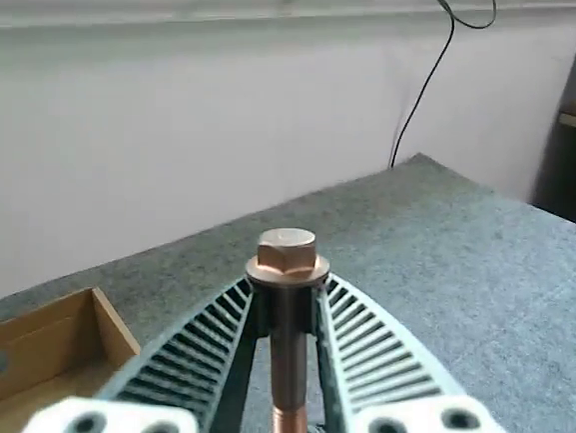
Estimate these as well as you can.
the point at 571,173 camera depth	127.9 centimetres
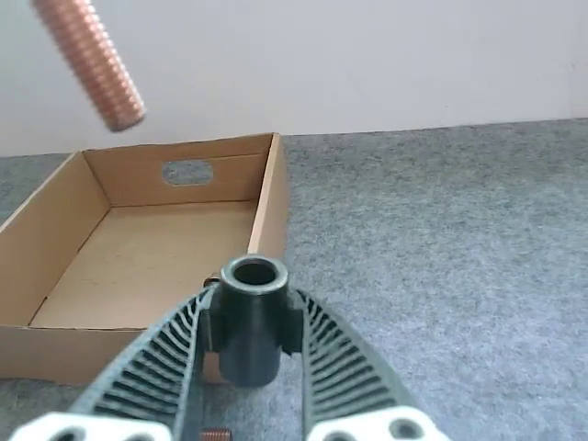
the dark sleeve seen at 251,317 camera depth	11.3 centimetres
